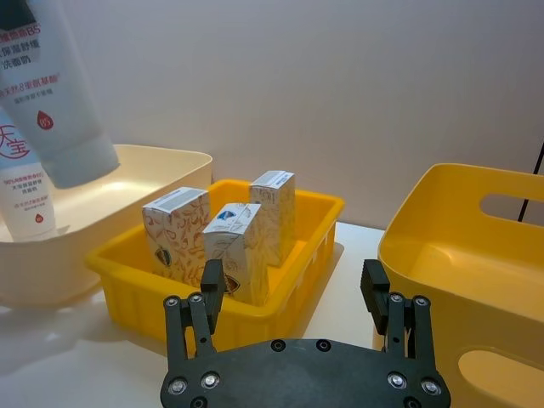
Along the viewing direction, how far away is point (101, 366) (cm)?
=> 26.8 cm
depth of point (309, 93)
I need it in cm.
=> 47.6 cm
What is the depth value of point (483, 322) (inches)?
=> 6.6 in
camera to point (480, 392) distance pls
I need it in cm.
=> 19.4 cm
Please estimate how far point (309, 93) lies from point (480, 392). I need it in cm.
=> 39.6 cm
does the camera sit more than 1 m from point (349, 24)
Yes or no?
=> no
